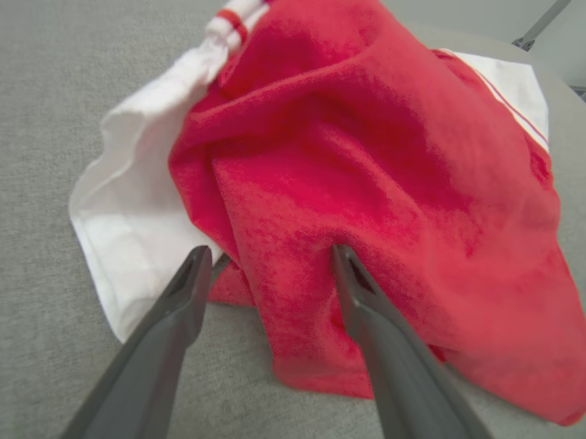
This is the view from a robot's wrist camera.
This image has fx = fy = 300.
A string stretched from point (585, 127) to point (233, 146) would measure 51 centimeters.
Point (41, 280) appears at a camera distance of 11 centimeters.
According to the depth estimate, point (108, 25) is 21 centimeters from the camera.
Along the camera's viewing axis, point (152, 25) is 22 centimeters out.
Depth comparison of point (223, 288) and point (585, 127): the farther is point (585, 127).
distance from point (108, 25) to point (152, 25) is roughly 3 centimeters
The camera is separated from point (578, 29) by 98 centimeters.
